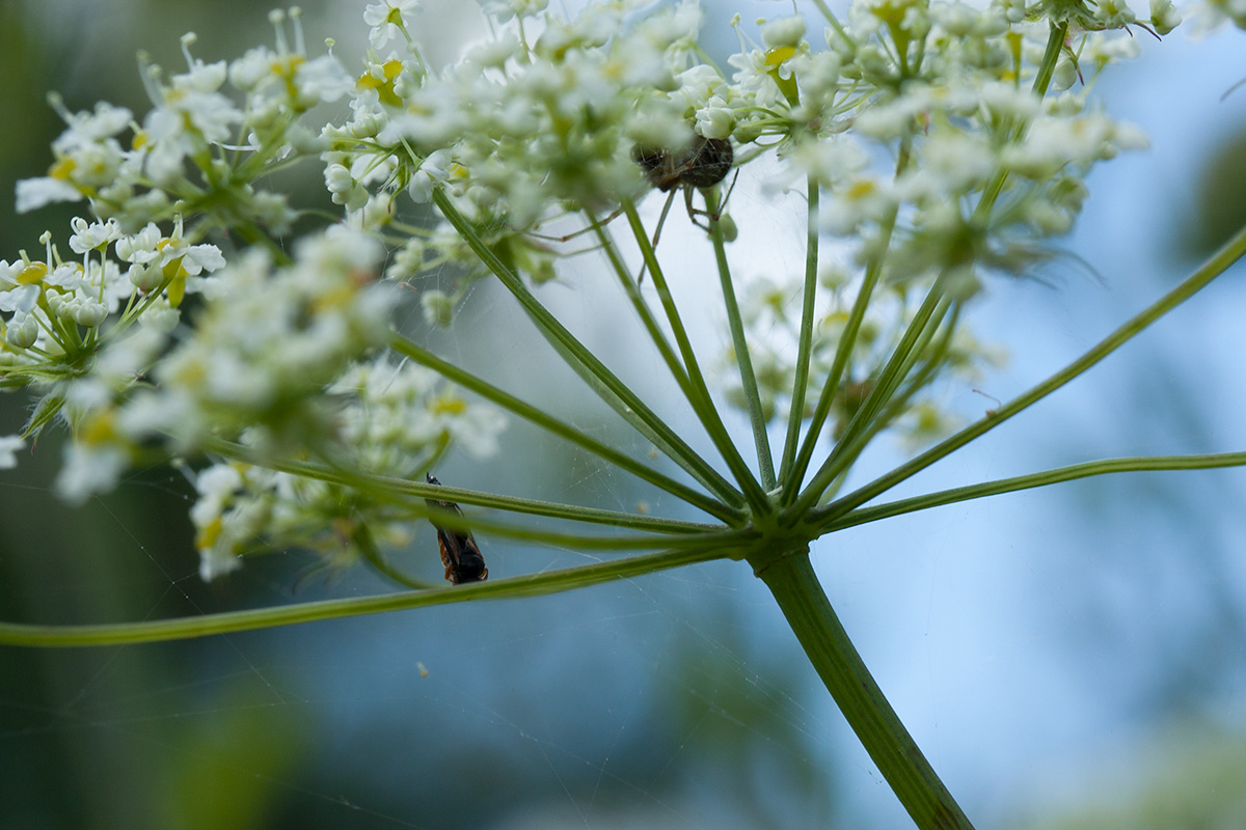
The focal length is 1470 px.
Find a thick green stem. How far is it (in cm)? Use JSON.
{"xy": [592, 365], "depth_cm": 9.6}
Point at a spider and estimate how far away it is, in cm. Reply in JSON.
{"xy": [680, 175], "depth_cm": 10.6}
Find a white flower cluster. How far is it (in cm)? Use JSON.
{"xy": [194, 142], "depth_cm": 8.2}
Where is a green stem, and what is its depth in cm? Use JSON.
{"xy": [454, 494], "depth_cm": 9.3}
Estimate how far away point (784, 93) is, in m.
0.100
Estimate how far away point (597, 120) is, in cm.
8.1
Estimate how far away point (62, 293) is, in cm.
10.3
